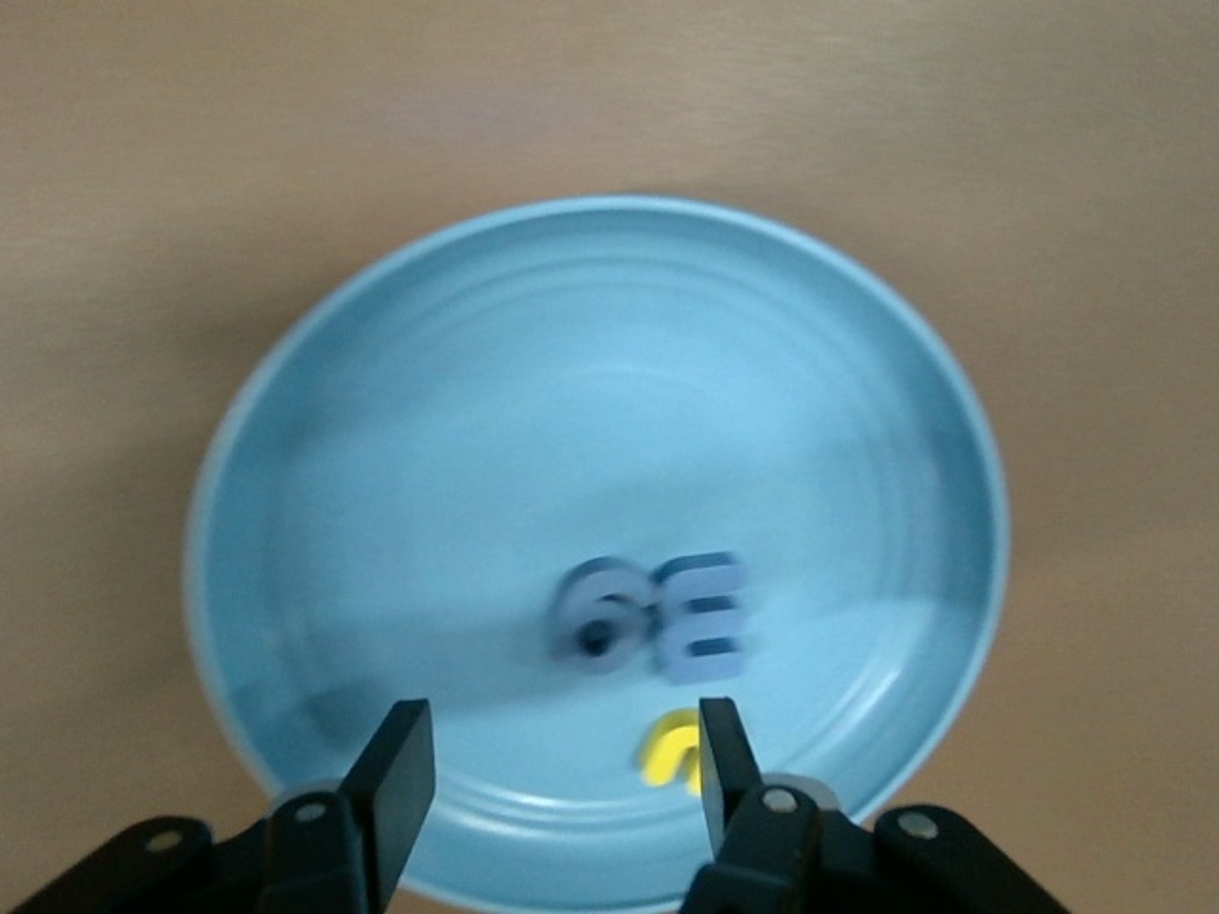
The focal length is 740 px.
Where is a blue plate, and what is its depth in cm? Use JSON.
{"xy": [557, 385], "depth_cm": 18.3}
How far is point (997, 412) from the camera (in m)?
0.202
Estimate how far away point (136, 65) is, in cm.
15.4
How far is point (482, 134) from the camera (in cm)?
16.6
